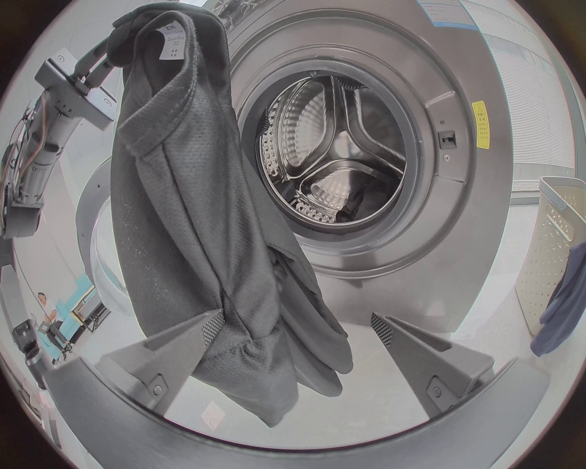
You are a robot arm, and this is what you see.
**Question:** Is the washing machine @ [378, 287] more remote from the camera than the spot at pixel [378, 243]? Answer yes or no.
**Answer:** Yes.

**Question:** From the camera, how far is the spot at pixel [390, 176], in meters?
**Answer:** 0.415 m, roughly.

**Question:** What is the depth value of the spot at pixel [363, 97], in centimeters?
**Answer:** 33.0 cm, roughly.

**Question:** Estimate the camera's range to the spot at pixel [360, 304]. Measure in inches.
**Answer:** Roughly 14.0 in from the viewpoint.

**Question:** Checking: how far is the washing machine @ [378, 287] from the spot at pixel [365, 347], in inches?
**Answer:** Straight line: 8.8 in.

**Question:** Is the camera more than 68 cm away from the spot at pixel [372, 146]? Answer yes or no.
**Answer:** No.

